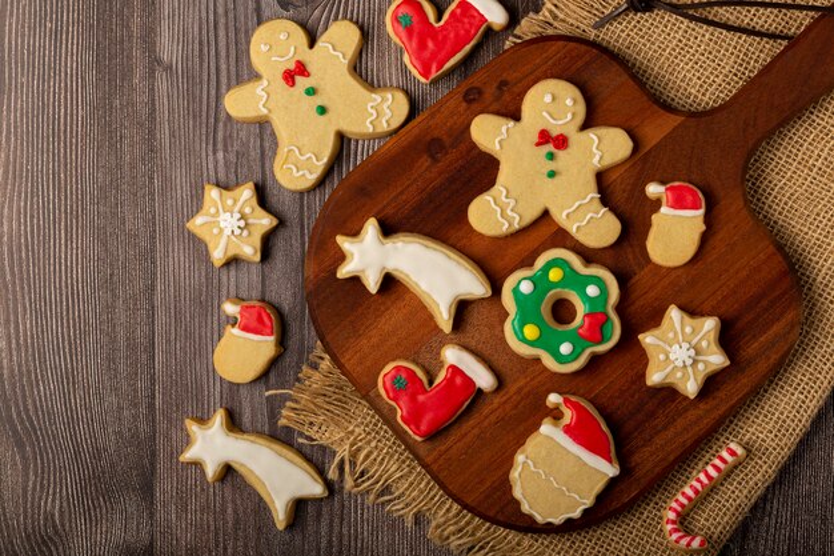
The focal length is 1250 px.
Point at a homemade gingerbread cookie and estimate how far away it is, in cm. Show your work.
Location: (312, 98)
Opposite edges: (253, 35), (352, 138)
Span in pixels = √((352 - 253)² + (138 - 35)²) = 143 px
True span ≈ 8.0 cm
Distance = focal length × true span / span in pixels = 1250 × 8.0 / 143 = 69.9 cm
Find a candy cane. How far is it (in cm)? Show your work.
Location: (696, 495)
Opposite edges: (670, 542), (733, 443)
Span in pixels = √((733 - 670)² + (542 - 443)²) = 117 px
True span ≈ 6.3 cm
Distance = focal length × true span / span in pixels = 1250 × 6.3 / 117 = 67.3 cm
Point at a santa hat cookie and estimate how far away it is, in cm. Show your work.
Location: (564, 463)
Opposite edges: (536, 520), (592, 406)
Span in pixels = √((592 - 536)² + (520 - 406)²) = 127 px
True span ≈ 6.7 cm
Distance = focal length × true span / span in pixels = 1250 × 6.7 / 127 = 65.9 cm
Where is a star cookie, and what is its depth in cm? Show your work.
Location: (684, 352)
Opposite edges: (658, 387), (708, 316)
Span in pixels = √((708 - 658)² + (387 - 316)²) = 87 px
True span ≈ 4.5 cm
Distance = focal length × true span / span in pixels = 1250 × 4.5 / 87 = 64.7 cm
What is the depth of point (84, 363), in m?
0.741
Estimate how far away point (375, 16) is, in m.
0.713
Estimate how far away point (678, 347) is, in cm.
65.6
